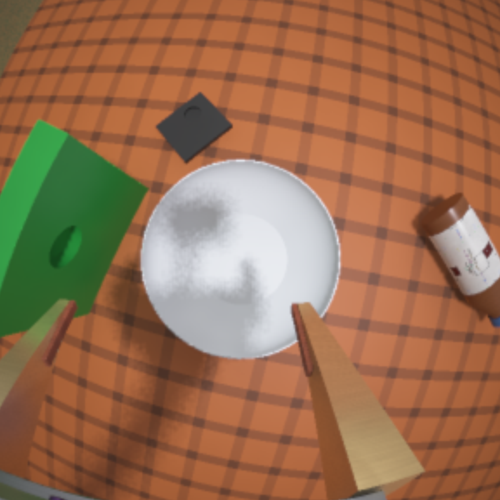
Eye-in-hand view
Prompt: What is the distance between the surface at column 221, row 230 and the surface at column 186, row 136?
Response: About 11.2 cm

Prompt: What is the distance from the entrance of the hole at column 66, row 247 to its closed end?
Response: About 1.4 cm

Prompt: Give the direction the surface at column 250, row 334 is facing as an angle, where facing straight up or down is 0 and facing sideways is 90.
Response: About 39°

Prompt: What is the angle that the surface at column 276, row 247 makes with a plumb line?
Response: About 88°

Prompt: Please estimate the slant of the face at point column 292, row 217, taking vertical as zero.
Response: About 59°

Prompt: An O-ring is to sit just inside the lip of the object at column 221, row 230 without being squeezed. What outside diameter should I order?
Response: About 18.2 cm

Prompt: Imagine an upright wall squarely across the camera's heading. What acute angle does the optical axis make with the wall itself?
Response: About 3°

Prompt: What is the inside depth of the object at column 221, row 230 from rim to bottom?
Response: About 4.4 cm

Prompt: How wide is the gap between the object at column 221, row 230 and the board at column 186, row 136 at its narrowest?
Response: About 4.1 cm

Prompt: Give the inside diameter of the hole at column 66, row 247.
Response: About 4.1 cm

